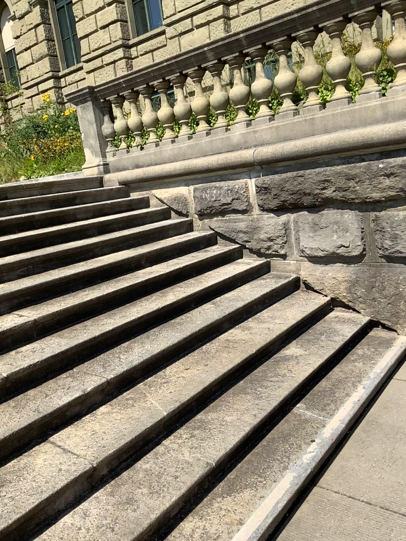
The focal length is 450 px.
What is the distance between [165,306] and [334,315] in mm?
1454

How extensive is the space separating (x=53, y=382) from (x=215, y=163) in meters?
2.79

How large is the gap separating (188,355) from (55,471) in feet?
3.98

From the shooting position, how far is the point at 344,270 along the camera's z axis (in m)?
3.94

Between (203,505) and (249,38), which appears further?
(249,38)

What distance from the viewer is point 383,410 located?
2850 millimetres

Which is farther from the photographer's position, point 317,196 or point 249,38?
point 249,38

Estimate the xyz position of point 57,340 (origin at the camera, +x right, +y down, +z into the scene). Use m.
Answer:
(-0.90, 0.47, 2.78)

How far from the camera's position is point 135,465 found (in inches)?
85.0

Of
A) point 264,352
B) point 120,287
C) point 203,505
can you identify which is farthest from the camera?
point 120,287

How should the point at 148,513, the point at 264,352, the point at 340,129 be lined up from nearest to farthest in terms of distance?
the point at 148,513
the point at 264,352
the point at 340,129

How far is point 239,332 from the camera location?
336 cm

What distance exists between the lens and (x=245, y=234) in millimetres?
4469

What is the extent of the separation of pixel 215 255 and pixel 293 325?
1210 mm

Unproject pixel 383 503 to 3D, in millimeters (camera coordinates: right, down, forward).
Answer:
(841, 1110, 2096)

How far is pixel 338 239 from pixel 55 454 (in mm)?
2848

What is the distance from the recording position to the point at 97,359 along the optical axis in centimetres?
273

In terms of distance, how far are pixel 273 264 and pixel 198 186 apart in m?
1.11

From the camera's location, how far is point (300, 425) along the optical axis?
101 inches

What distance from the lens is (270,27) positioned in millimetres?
4055

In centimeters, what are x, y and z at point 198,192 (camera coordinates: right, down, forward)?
(-3, -75, 466)

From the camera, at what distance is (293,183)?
4.02 metres
